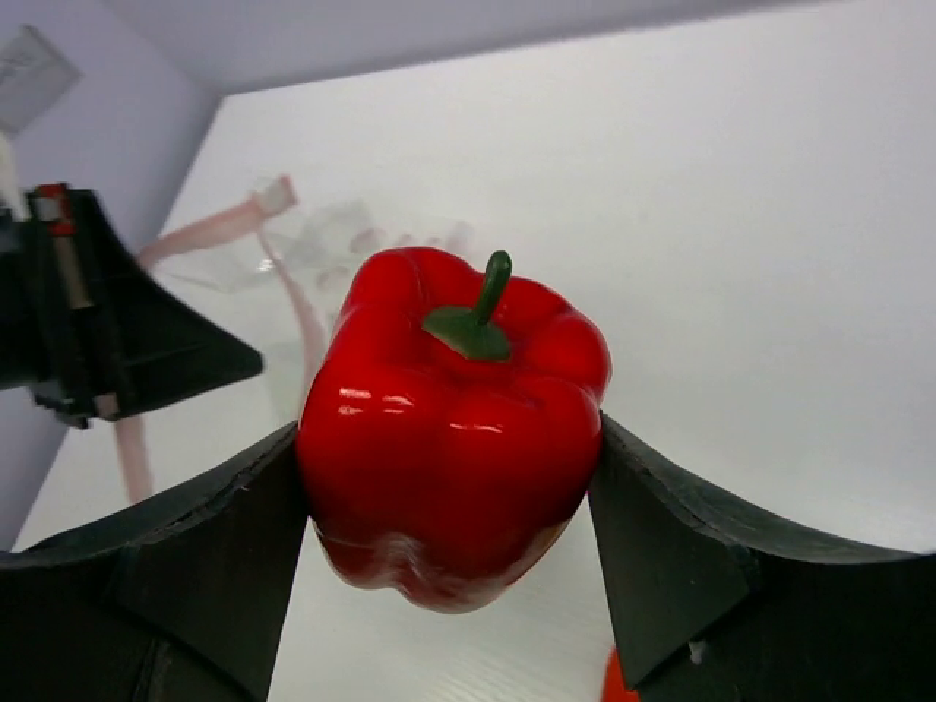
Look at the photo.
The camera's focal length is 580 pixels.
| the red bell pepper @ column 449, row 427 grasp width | 60 mm |
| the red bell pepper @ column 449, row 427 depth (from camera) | 111 mm |
